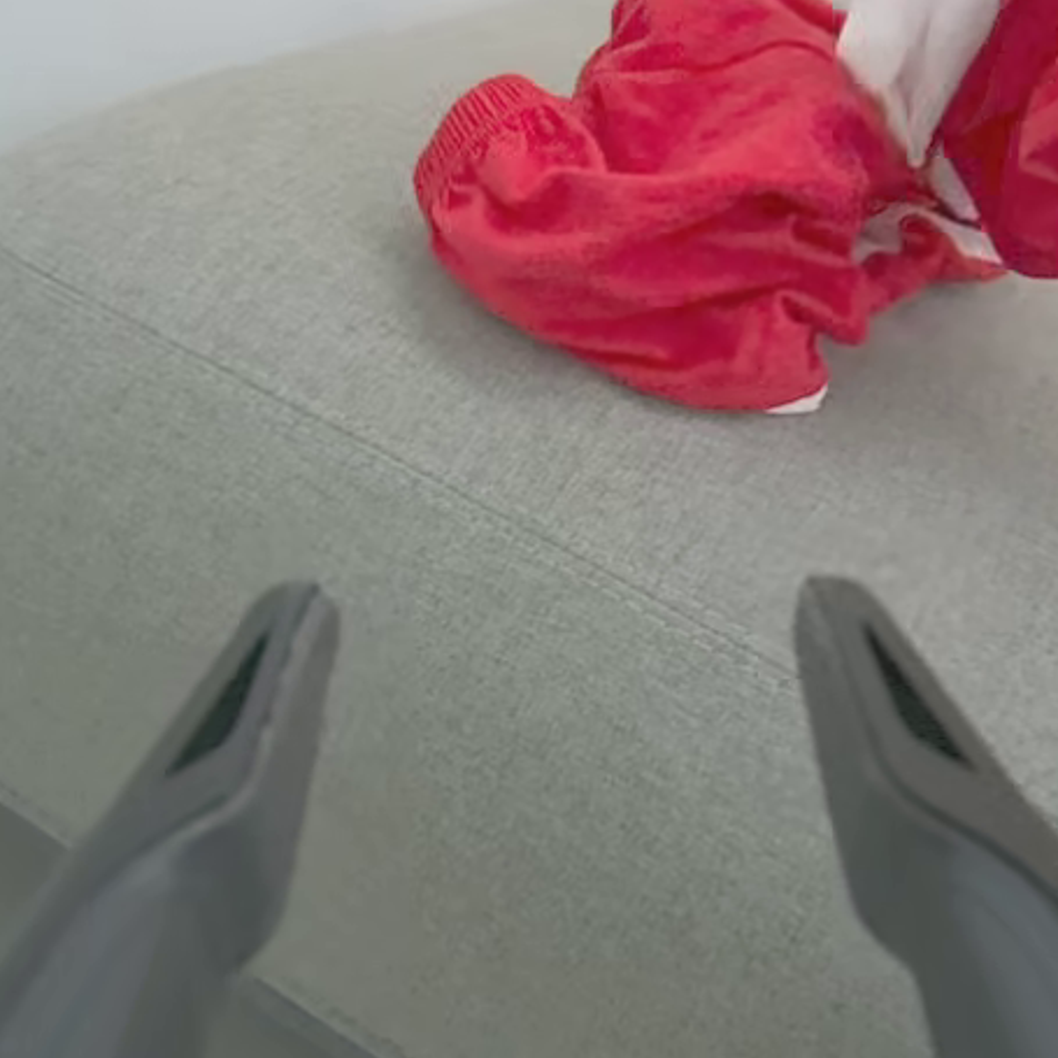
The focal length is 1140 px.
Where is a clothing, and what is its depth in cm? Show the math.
Position in the image: (721, 175)
Opposite edges: (515, 326), (859, 88)
Apparent size = √((859 - 515)² + (326 - 88)²) = 418 px
Real size ≈ 11.6 cm
Depth = focal length × real size / apparent size = 1140 × 11.6 / 418 = 31.6 cm
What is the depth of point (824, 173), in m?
0.301
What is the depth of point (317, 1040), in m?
0.449
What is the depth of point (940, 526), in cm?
32.3
